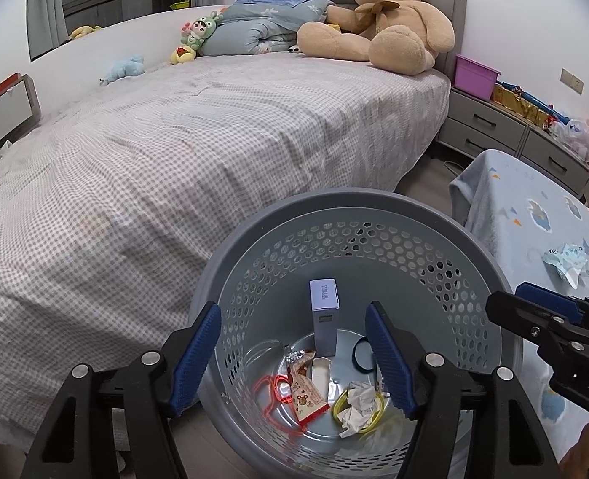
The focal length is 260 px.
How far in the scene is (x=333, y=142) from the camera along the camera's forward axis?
1.326ft

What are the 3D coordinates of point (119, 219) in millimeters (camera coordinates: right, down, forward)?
(-161, -20, 200)

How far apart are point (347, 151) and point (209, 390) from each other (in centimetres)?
42.6

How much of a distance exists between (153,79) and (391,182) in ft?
3.005

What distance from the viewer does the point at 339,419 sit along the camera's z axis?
28.3 centimetres

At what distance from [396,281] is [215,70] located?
706mm

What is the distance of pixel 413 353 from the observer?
7.6 cm

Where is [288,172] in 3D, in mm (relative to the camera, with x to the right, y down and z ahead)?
(-8, -91, 343)

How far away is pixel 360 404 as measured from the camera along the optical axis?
281mm

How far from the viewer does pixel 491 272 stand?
18.4cm

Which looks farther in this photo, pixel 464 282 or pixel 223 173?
pixel 223 173

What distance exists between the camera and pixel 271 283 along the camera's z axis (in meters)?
0.279

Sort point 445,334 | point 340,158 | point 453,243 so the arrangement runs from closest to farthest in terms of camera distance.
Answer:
point 453,243, point 445,334, point 340,158

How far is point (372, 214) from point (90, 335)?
317 mm

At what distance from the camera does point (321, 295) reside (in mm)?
298

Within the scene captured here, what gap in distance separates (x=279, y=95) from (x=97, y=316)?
380mm

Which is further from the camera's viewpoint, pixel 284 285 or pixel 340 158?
pixel 340 158

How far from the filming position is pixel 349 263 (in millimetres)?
312

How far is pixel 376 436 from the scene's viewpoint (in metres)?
0.271

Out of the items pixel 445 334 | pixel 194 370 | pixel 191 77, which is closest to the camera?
pixel 194 370

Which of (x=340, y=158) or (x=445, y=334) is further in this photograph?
(x=340, y=158)

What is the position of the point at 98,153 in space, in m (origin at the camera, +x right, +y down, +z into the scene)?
(-0.252, -0.114, 0.251)

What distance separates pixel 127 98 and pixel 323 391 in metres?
0.789
